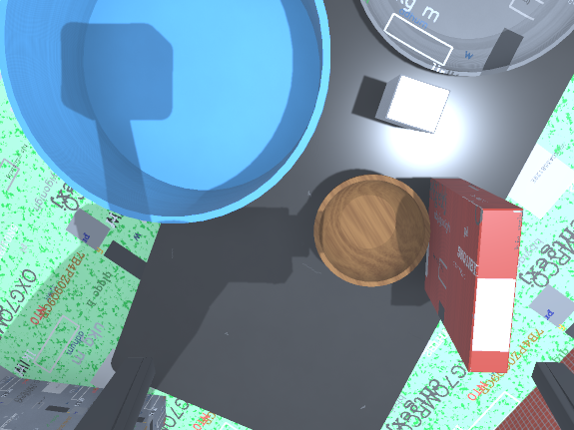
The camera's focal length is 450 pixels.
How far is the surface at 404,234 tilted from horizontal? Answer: 51 degrees
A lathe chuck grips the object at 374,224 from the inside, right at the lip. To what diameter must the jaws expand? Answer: 7 centimetres
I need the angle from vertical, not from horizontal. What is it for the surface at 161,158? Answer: 90 degrees
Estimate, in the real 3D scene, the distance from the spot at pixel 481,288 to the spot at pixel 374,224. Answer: 12 centimetres
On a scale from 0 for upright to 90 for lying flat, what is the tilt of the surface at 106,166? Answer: 3 degrees
